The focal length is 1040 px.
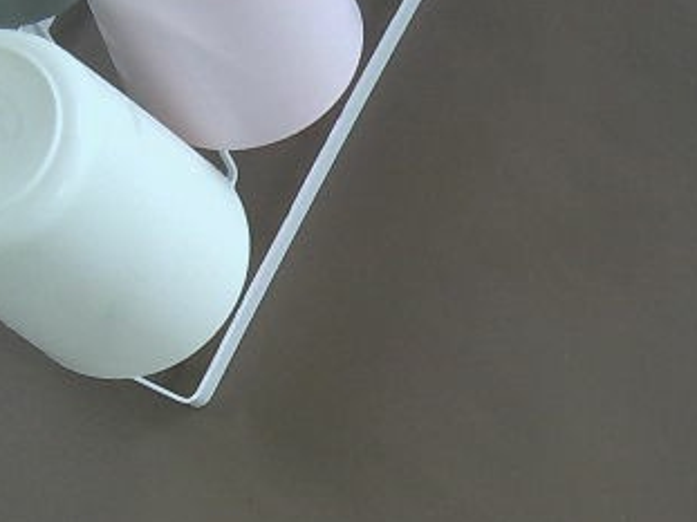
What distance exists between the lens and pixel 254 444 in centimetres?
38.4

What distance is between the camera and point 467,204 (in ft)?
1.30

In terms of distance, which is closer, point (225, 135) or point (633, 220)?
point (225, 135)

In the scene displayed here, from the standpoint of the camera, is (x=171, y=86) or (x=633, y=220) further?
(x=633, y=220)

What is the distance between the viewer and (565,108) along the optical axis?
0.40m

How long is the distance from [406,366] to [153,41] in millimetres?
154

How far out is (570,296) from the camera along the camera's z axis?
38.1cm

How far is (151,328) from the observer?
285 millimetres

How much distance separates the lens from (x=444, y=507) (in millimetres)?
368

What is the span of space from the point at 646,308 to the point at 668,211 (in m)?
0.04

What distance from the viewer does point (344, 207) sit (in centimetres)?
40.2

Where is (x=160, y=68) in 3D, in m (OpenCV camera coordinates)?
(-0.049, -0.051, 0.292)

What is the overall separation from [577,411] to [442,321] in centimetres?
6.0

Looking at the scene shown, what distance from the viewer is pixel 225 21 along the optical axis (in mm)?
278

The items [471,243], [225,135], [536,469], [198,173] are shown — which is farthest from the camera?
[471,243]

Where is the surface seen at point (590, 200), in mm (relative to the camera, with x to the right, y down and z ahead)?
(91, -23, 389)

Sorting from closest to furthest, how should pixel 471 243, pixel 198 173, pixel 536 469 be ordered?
pixel 198 173 → pixel 536 469 → pixel 471 243

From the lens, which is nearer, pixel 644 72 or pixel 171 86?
pixel 171 86

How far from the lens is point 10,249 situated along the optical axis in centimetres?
24.3

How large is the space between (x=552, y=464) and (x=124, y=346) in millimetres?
162

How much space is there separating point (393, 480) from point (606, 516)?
0.08 metres

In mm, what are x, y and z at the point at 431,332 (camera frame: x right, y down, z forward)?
(31, 26, 385)

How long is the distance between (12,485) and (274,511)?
0.321ft
